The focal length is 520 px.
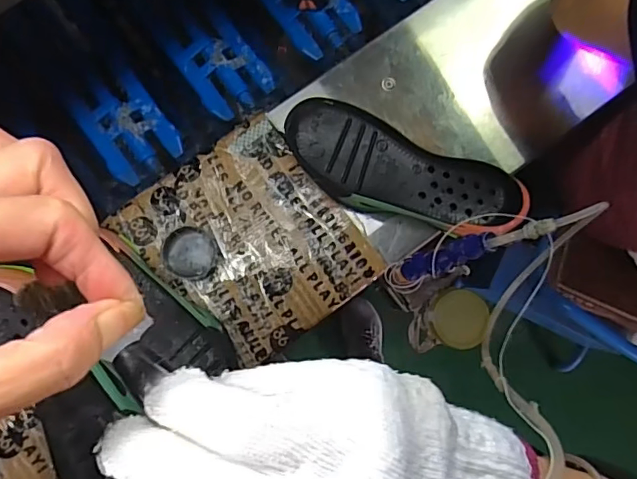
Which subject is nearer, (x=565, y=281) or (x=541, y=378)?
(x=565, y=281)

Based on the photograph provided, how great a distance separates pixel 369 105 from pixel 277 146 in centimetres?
12.5

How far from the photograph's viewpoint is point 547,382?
1.372 metres

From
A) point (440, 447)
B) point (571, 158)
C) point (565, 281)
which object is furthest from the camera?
point (565, 281)

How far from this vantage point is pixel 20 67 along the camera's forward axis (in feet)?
2.342

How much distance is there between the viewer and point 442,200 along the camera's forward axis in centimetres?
60.1

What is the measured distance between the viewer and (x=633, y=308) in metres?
0.997

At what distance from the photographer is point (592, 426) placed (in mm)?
1310

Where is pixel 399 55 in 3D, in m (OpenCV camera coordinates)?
(0.099, -0.225, 0.633)

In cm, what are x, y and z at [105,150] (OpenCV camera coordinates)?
(-26.2, -11.0, 63.9)

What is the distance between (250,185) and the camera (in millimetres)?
612

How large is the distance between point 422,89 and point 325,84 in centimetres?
12.0

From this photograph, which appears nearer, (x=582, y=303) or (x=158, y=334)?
(x=158, y=334)

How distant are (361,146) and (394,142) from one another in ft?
0.127

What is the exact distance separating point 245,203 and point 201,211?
5.2 cm

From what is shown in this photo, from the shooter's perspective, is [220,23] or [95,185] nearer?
[220,23]

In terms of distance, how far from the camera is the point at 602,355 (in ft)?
4.058

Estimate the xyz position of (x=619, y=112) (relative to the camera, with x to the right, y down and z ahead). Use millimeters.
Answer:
(436, -183, 743)

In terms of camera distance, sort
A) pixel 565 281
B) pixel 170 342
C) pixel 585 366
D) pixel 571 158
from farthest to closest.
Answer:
pixel 585 366
pixel 565 281
pixel 571 158
pixel 170 342

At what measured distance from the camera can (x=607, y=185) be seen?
0.766 m

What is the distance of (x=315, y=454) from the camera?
0.546 ft

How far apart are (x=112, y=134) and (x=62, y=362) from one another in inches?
21.41

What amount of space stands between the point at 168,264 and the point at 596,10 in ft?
1.714
